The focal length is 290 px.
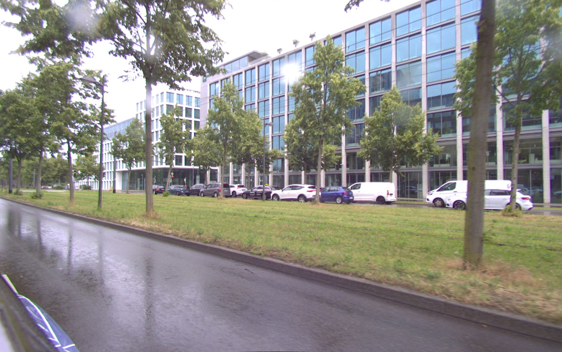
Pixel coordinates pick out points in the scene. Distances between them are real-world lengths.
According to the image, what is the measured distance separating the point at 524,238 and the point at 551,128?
30846 mm

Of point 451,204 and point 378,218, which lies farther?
point 451,204

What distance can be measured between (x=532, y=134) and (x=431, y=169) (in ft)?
34.4

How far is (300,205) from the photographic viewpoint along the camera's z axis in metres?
20.6

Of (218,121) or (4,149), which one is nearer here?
(218,121)

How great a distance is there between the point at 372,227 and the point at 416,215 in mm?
5557

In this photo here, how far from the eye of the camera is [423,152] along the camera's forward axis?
27145 millimetres

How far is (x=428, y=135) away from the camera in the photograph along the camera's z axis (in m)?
27.5

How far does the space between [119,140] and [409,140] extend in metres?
34.5

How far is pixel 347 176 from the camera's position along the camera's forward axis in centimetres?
4527

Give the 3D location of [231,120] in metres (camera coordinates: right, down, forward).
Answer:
(-3.80, -4.44, 24.52)

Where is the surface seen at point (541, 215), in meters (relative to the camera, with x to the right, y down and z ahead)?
(11.68, 1.74, 12.90)

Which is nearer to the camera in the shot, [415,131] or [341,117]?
[341,117]

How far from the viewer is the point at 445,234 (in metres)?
7.81

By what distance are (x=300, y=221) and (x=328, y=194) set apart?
11651 millimetres

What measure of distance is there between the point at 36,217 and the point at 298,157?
81.2 ft

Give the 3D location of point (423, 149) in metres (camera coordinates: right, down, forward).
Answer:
(13.59, -2.30, 27.00)

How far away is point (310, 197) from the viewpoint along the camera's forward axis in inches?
864

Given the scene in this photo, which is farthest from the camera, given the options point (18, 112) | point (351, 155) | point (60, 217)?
point (351, 155)

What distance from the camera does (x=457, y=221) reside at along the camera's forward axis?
1096 cm

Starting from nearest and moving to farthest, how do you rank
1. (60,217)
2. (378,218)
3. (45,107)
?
(378,218)
(60,217)
(45,107)

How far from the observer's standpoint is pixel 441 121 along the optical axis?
35.5 metres

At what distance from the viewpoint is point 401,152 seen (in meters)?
26.9
